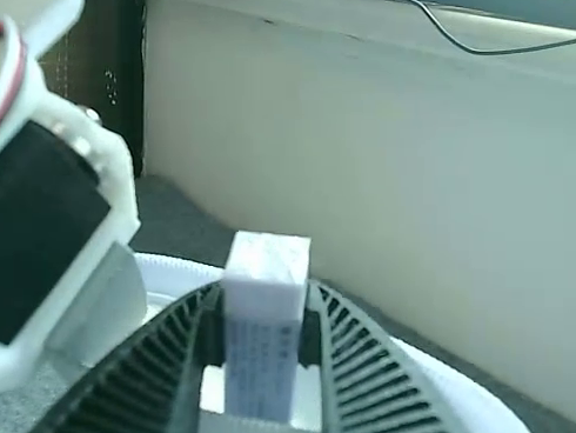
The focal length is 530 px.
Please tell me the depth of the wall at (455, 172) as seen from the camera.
404mm.
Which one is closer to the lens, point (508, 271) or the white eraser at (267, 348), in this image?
The white eraser at (267, 348).
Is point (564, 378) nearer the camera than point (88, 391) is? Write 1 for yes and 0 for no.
0
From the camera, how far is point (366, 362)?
98mm.
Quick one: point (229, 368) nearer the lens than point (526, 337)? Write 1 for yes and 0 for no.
1
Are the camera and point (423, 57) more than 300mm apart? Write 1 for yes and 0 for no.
1
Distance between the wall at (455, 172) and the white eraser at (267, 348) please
318mm.
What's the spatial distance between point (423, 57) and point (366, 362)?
332mm.
